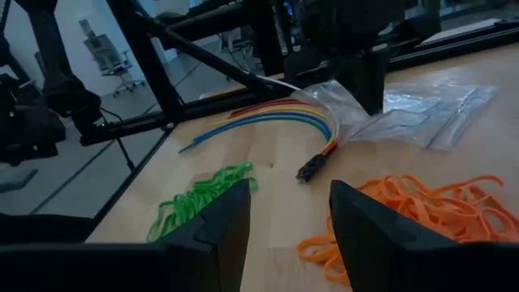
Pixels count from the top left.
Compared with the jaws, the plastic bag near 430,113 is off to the right.
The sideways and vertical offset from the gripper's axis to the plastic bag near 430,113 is 21.2 centimetres to the right and 2.5 centimetres down.
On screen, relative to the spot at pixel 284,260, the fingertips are higher.
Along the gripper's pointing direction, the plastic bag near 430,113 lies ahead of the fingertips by 24.3 centimetres.
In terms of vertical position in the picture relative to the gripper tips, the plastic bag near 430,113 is further up.
